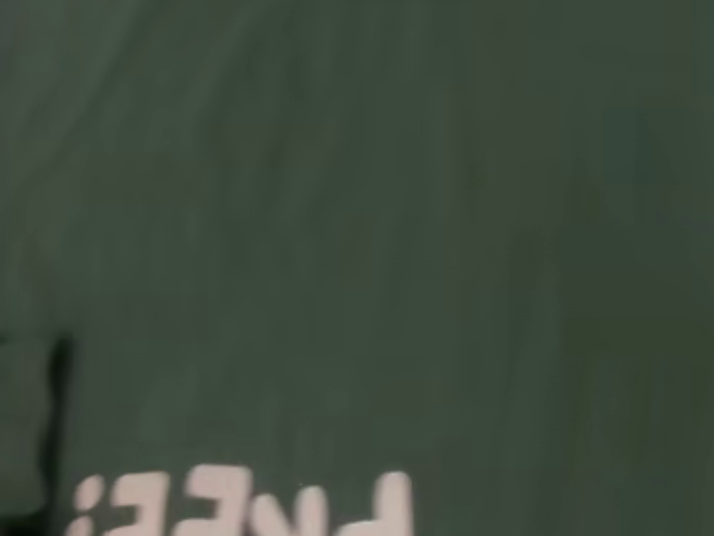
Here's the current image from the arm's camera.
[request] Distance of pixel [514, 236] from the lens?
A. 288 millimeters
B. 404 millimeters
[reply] B
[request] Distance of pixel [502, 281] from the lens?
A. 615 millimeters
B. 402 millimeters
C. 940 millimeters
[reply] B
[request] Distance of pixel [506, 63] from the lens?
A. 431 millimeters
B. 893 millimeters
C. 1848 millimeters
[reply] A
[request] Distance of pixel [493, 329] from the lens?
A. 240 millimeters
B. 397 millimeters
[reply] B
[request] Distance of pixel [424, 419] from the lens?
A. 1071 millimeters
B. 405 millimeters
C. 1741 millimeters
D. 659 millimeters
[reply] B
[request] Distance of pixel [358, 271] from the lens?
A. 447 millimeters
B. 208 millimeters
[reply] A
